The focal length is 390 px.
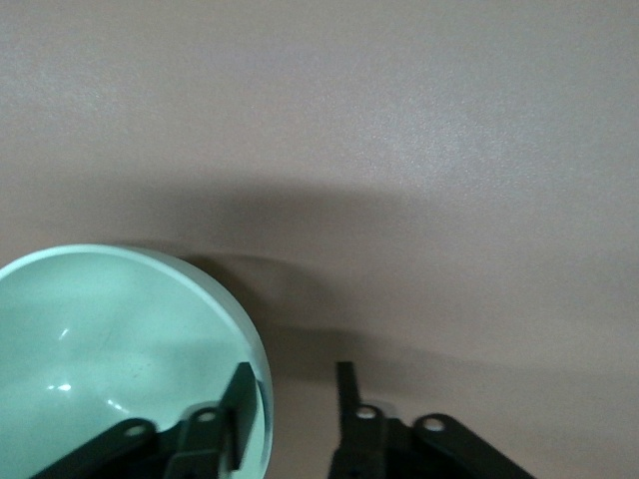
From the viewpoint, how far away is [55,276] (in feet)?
0.566

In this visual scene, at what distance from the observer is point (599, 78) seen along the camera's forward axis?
0.166 meters

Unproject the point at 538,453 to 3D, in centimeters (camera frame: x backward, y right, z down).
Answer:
(-19.2, 10.9, 10.7)

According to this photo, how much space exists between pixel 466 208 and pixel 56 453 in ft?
0.742

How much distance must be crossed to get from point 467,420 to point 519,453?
0.103 ft

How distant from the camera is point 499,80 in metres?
0.169

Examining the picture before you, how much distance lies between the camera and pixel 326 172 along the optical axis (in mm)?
182

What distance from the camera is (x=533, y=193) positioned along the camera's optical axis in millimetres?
175

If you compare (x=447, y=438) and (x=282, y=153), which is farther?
(x=282, y=153)

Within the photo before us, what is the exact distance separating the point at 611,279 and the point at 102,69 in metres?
0.261

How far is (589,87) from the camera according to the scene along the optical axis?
0.546ft

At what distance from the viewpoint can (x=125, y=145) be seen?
189mm

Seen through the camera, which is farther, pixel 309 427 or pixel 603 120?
pixel 309 427

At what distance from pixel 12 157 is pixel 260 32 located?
0.464 feet

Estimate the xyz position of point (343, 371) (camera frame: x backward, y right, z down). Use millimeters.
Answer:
(-150, 9, 51)

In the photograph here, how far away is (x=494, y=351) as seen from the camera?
187mm

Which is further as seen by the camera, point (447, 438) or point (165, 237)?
point (165, 237)

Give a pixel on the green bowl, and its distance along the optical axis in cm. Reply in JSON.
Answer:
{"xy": [120, 349], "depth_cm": 19.8}
